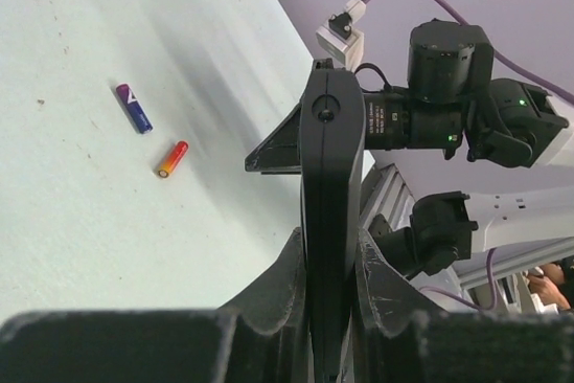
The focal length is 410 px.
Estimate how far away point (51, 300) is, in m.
0.234
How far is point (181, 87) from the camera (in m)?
0.410
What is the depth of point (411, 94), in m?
0.377
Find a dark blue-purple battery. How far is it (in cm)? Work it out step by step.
Position in the image: (123, 91)
Opposite edges: (120, 84), (147, 132)
Size in the image = √((147 − 120)² + (132 − 84)²) = 55 px
Physical size ≈ 4.5 cm
Distance = focal length × physical size / size in the image = 410 × 4.5 / 55 = 33.5 cm
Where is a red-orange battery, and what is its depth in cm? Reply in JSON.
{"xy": [168, 166], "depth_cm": 34.1}
